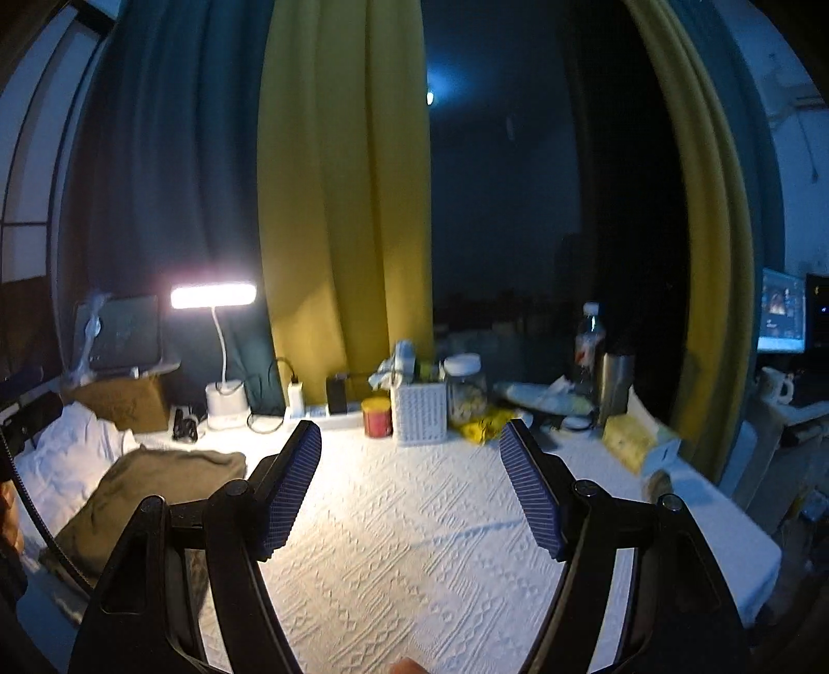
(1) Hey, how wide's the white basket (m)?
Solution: 0.093 meters
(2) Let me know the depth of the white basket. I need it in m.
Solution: 0.537 meters
